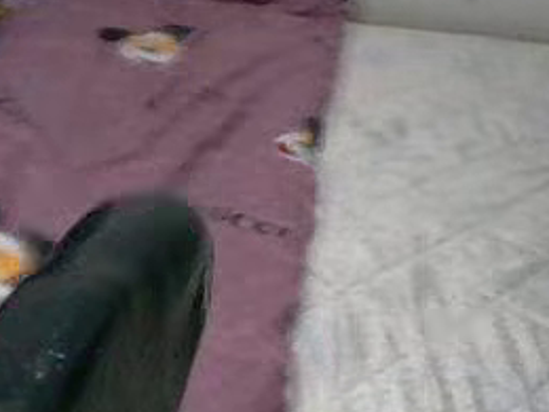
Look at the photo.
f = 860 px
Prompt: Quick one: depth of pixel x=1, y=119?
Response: 906 mm

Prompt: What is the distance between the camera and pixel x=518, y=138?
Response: 1003 mm

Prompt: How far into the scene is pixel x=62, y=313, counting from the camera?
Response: 74 mm

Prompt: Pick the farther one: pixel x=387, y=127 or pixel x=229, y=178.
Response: pixel x=387, y=127

